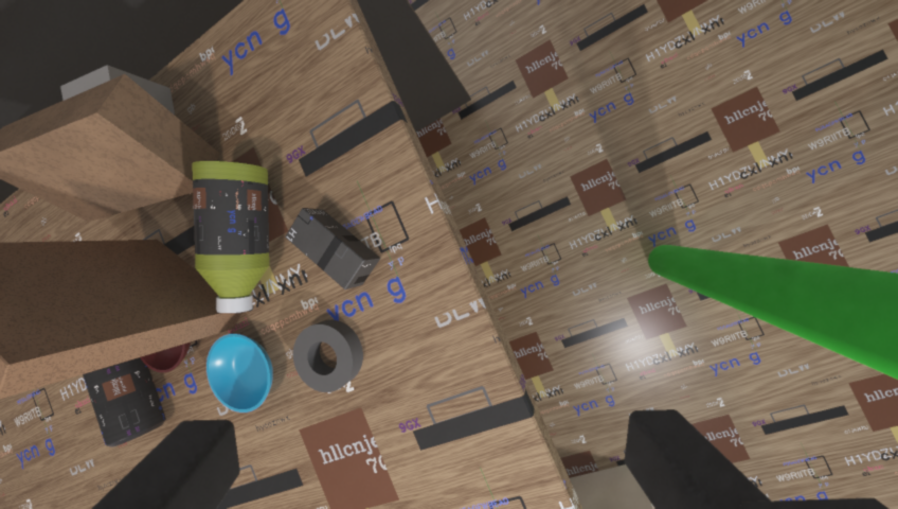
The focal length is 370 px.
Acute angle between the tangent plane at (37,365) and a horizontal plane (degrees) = 90
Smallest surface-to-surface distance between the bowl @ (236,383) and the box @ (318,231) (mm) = 111
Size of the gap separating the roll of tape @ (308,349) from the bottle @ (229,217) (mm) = 53
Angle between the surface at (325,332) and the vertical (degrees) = 89
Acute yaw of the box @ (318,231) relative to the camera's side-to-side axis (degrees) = 37
